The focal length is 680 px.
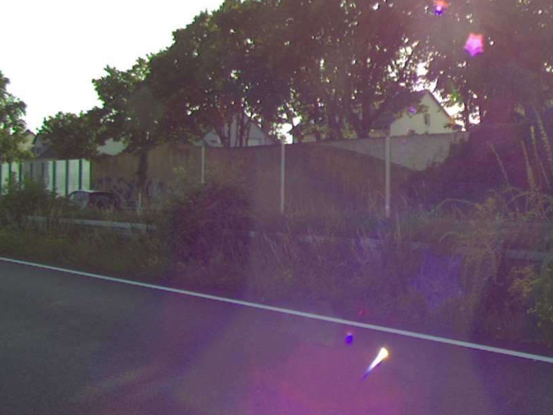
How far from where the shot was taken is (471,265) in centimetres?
745

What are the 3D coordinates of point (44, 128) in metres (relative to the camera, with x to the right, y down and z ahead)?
(-17.71, -6.07, 56.55)

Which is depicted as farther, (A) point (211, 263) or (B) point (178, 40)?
(B) point (178, 40)

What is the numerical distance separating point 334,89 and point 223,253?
2375 centimetres

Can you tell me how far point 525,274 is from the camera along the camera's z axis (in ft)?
22.7

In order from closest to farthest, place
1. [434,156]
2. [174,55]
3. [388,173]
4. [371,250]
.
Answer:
[371,250] → [434,156] → [388,173] → [174,55]

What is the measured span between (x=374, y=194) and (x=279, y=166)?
18.5ft

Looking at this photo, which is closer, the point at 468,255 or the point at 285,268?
the point at 468,255

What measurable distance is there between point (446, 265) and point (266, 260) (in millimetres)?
3148

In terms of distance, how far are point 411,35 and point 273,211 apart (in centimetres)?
1936

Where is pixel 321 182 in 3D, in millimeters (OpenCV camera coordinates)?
(1849, -984, 27552)

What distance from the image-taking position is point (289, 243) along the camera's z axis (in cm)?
992

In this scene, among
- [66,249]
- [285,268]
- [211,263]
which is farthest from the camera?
[66,249]

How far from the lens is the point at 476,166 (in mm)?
21514

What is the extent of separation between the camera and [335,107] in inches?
1365

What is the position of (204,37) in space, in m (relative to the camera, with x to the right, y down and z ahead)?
(-3.74, -8.85, 37.21)

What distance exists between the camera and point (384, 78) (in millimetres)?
31857

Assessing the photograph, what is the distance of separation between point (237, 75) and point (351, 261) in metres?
34.0

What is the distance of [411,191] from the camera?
23771 millimetres

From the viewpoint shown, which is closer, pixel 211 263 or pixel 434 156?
pixel 211 263

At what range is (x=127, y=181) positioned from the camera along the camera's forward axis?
3966 cm

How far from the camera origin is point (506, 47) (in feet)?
75.0

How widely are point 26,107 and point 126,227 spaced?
2888 inches
